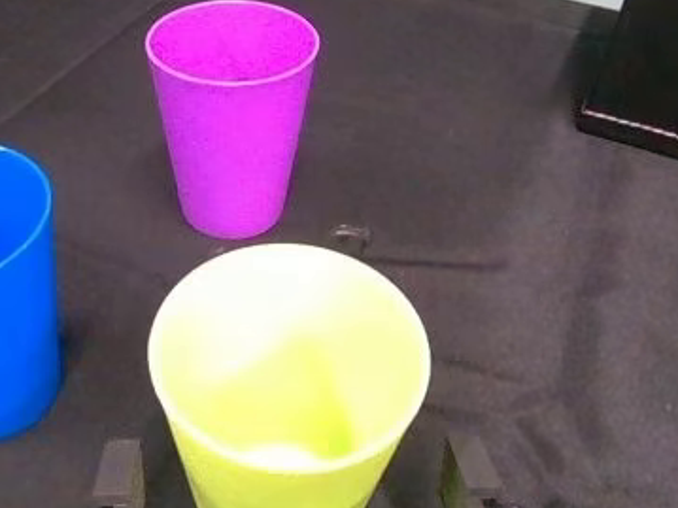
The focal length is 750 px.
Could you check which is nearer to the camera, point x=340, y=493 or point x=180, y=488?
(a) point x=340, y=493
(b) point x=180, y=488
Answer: a
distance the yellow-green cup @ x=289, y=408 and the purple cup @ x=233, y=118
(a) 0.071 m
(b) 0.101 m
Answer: b
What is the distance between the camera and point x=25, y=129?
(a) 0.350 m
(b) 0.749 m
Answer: a
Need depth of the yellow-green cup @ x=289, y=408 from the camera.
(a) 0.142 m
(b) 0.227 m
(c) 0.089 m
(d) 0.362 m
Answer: b
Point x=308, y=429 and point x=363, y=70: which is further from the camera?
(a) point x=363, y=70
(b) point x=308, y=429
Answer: a
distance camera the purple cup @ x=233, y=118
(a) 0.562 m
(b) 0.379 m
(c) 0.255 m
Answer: c
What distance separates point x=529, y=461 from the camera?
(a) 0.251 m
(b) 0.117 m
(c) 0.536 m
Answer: a
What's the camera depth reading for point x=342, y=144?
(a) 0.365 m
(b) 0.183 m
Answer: a
